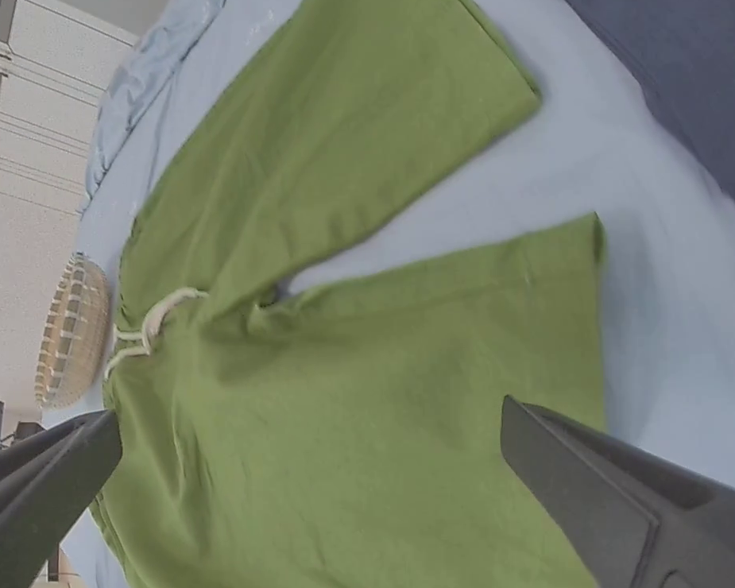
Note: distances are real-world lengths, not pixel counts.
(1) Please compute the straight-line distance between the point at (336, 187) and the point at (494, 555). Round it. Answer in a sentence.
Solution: I get 19 centimeters.
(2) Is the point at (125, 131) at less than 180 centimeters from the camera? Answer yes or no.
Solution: Yes
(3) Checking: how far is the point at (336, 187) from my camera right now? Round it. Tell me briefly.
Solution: About 23 centimeters from the camera.
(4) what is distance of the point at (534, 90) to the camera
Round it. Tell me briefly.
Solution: Roughly 16 centimeters from the viewpoint.
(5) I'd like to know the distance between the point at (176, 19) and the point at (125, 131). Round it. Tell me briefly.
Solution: Straight line: 35 centimeters.
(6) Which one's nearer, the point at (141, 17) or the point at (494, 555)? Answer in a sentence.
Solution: That would be the point at (494, 555).
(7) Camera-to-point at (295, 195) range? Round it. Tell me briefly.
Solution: 25 centimeters from the camera.
